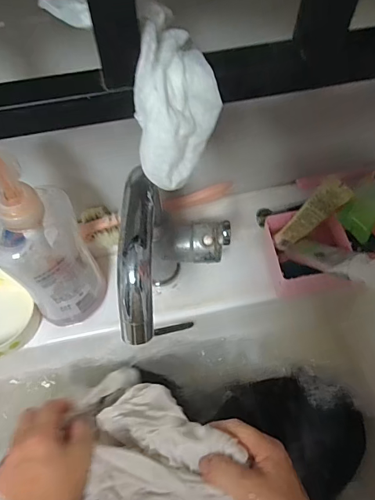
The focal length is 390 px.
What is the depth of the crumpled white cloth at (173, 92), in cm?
20.0
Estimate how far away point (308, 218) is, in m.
0.43
